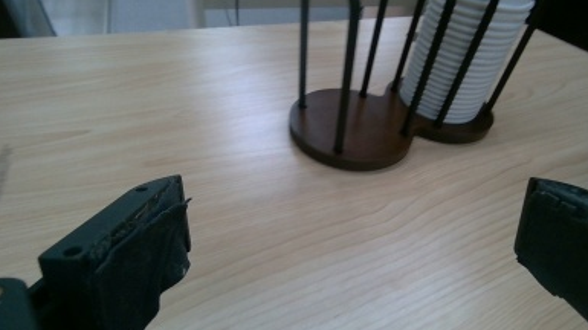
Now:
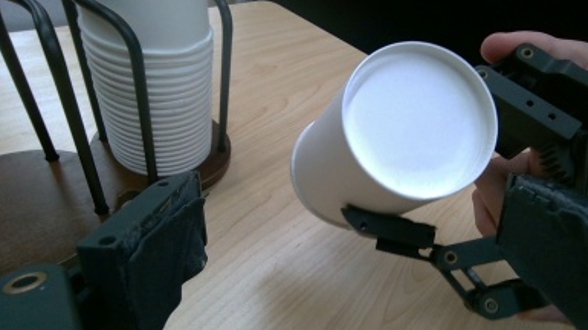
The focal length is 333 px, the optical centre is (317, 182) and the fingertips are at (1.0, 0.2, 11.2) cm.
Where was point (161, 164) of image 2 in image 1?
[449, 111]
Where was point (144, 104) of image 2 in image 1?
[471, 52]
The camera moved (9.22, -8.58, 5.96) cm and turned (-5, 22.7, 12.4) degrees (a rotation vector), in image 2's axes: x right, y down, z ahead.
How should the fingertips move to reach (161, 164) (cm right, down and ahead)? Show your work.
Same point in image 1: (449, 111)
Lens distortion: small
Without the rotation = (449, 111) rotated by (5, -22.7, -12.4) degrees = (293, 73)
Disparity in x = 293 - 161 = 132 px
Pixels from centre = 293 - 317 = -24 px
Depth = (focal length × move right - pixels from centre × move ahead) / disparity = (333 × 9.22 - (-24) × 5.96) / 132 = (3070.26 - (-143.04)) / 132 = 3213.3 / 132 = 24.3 cm
Right of the camera = (x - centre x) × depth / focal length = (161 - 317) × 24.3 / 333 = -11.4 cm
Down from the camera = (y - centre y) × depth / focal length = (164 - 182) × 24.3 / 333 = -1.3 cm
Offset = (right, down, depth) - fingertips = (-11.4, -1.3, 24.3) - (1.0, 0.2, 11.2) = (-12.4, -1.5, 13.1) cm
Between the fingers? no
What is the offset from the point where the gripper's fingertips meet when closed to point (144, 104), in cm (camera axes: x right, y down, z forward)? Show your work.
Same point in image 1: (471, 52)
Lens distortion: small
Without the rotation = (471, 52) rotated by (5, -22.7, -12.4) degrees = (301, 14)
Disparity in x = 301 - 144 = 157 px
Pixels from centre = 301 - 317 = -16 px
Depth = (focal length × move right - pixels from centre × move ahead) / disparity = (333 × 9.22 - (-16) × 5.96) / 157 = (3070.26 - (-95.36)) / 157 = 3165.62 / 157 = 20.2 cm
Right of the camera = (x - centre x) × depth / focal length = (144 - 317) × 20.2 / 333 = -10.5 cm
Down from the camera = (y - centre y) × depth / focal length = (104 - 182) × 20.2 / 333 = -4.7 cm
Offset = (right, down, depth) - fingertips = (-10.5, -4.7, 20.2) - (1.0, 0.2, 11.2) = (-11.5, -4.9, 9.0) cm
Between the fingers? no
